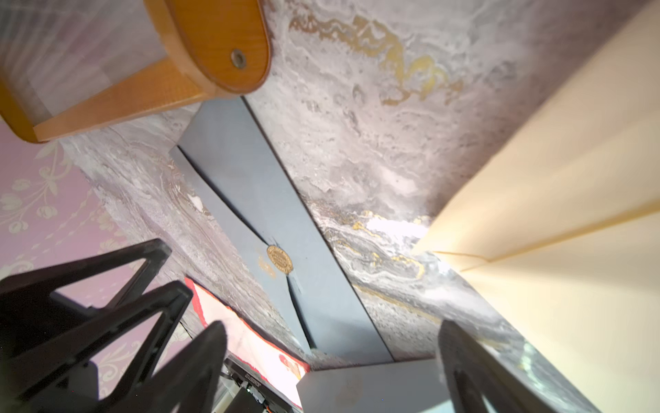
The picture puts the dark grey-blue envelope at (249, 201) at a depth of 17.1 cm.
Along the camera's viewing axis, the surface at (580, 253) is 7.8 cm out.
A string stretched from the surface at (130, 31) to the dark grey-blue envelope at (249, 201) would measure 12.5 cm.
The surface at (200, 105) has a depth from the camera of 14.9 cm.
Between the surface at (130, 31) and the surface at (102, 372), the one that comes first in depth is the surface at (130, 31).
The surface at (97, 21) appears at a camera distance of 16.2 cm.
From the lens, the surface at (428, 193) is about 9.8 cm away.
